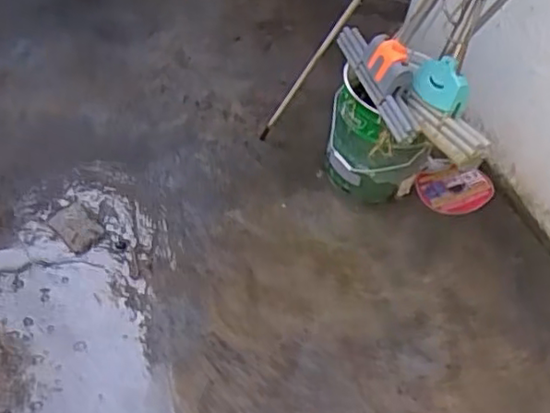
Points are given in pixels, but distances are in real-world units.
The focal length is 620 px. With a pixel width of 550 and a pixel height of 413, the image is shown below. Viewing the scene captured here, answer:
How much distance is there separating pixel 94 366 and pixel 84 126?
750mm

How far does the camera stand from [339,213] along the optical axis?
67.16 inches

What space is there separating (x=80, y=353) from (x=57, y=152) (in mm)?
665

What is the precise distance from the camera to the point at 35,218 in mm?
1548

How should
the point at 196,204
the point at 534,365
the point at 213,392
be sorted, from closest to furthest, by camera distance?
the point at 213,392 < the point at 534,365 < the point at 196,204

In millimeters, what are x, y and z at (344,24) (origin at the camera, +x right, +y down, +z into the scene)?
(169, -444, 1507)

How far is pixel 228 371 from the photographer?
53.95 inches

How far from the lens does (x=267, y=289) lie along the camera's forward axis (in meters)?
1.51

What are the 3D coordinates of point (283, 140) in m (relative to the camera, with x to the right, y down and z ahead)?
(0.025, -0.191, 1.787)

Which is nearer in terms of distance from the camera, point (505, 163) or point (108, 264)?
point (108, 264)

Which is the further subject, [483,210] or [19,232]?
[483,210]

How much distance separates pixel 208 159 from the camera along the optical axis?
5.789 feet

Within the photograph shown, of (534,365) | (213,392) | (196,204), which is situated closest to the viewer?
(213,392)

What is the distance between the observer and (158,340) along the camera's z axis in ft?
4.64

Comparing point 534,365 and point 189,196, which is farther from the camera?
point 189,196

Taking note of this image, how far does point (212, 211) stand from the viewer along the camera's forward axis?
1627 mm

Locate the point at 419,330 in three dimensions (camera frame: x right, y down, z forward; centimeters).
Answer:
(34.4, 29.5, 150.1)

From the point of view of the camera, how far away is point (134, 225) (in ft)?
5.18

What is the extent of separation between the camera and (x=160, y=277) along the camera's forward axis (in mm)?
1496

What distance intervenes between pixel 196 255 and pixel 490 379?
0.74 meters

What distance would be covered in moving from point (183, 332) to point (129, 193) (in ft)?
1.41

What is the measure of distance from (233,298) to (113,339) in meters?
0.29

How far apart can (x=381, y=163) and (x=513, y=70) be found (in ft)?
1.33
